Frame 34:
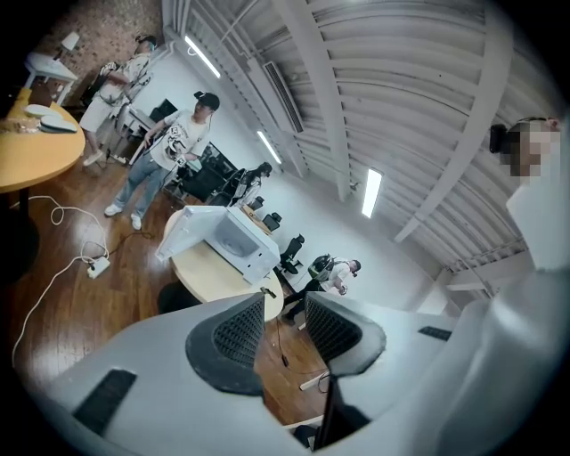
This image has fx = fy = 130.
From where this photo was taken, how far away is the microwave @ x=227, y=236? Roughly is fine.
Approximately 1.0m.
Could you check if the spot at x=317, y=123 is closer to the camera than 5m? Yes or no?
Yes.
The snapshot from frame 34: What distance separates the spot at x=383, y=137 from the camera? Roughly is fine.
Approximately 1.4m.
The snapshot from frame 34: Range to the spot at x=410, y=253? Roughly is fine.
Approximately 2.4m.
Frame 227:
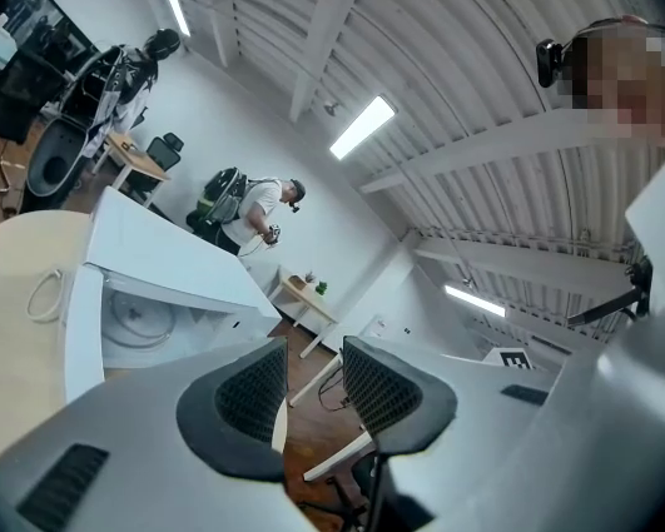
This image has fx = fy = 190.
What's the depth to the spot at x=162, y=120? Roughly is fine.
Approximately 1.8m.
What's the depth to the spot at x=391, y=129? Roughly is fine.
Approximately 1.9m.
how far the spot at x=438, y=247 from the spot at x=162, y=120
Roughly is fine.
Approximately 5.2m.
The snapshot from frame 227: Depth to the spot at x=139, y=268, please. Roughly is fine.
Approximately 0.2m.
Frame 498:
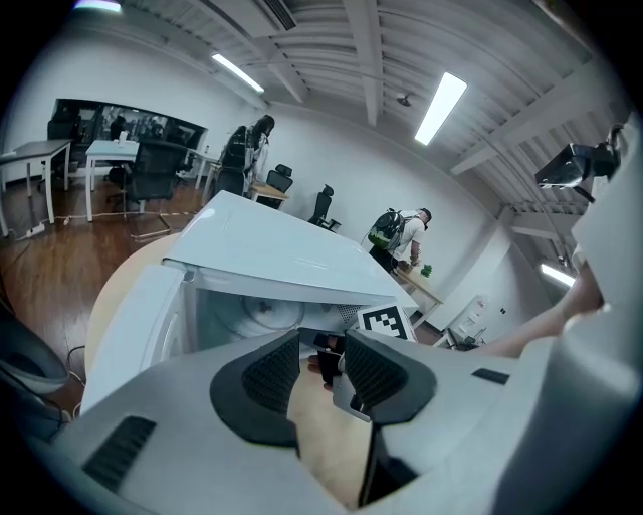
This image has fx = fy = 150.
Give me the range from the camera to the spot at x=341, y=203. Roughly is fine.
Approximately 2.8m.
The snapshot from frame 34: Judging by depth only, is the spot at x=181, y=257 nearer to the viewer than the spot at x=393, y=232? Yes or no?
Yes.
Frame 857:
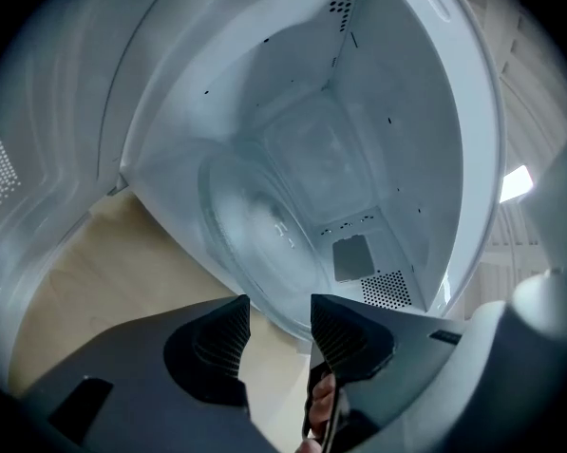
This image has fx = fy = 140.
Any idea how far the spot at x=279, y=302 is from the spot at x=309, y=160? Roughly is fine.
Approximately 0.3m.
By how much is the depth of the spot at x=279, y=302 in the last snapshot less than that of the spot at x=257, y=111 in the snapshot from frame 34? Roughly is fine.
2.7m.
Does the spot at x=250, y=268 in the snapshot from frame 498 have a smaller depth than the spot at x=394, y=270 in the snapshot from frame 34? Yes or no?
Yes.
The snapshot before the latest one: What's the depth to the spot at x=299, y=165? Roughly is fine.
Approximately 2.8m.
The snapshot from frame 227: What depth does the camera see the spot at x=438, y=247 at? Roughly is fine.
Approximately 3.2m.
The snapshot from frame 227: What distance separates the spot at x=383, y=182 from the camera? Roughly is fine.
Approximately 2.6m.
